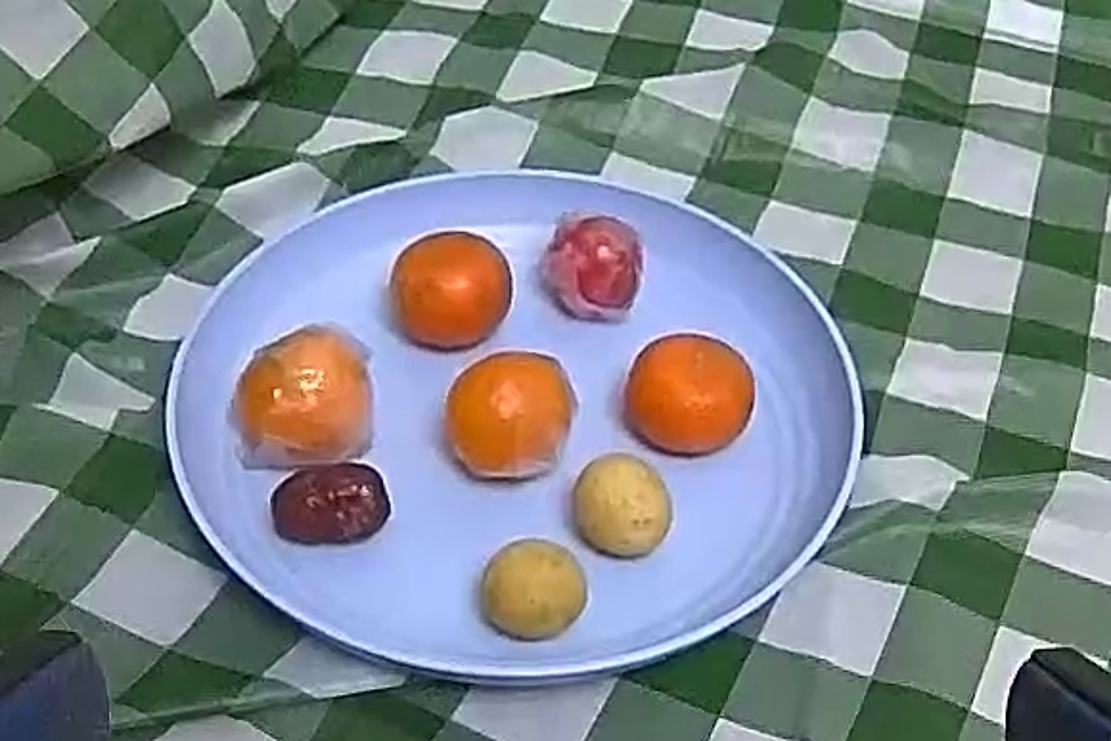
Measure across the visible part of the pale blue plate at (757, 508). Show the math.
Real size ≈ 20.0 cm
Edge pixels: (167, 427), (861, 427)
Size in pixels = 861 - 167 = 694 px
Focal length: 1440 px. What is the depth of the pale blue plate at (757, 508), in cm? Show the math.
Distance from the camera = focal length · real size / size in pixels = 1440 · 20.0 / 694 = 41.5 cm
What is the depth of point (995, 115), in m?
0.554
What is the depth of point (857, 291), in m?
0.484
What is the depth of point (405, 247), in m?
0.477
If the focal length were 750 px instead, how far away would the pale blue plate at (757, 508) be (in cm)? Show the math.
Distance from the camera = focal length · real size / size in pixels = 750 · 20.0 / 694 = 21.6 cm
